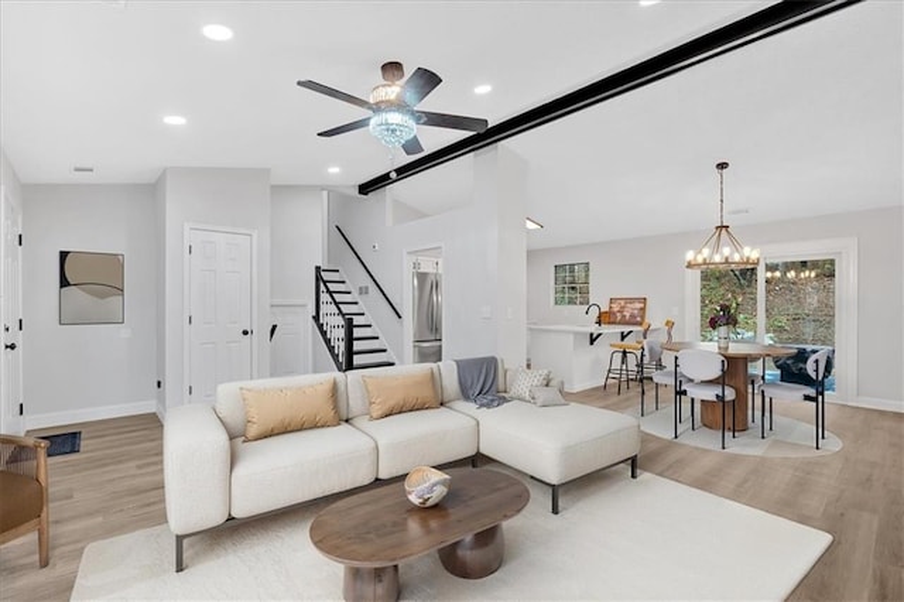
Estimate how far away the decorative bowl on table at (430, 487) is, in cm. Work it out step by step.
Edges: (403, 487), (450, 487)
Physical size ≈ 22.5 cm
Size in pixels = 450 − 403 = 47 px
Focal length ≈ 460 px
Distance = focal length × physical size / size in pixels = 460 × 22.5 / 47 = 220.2 cm
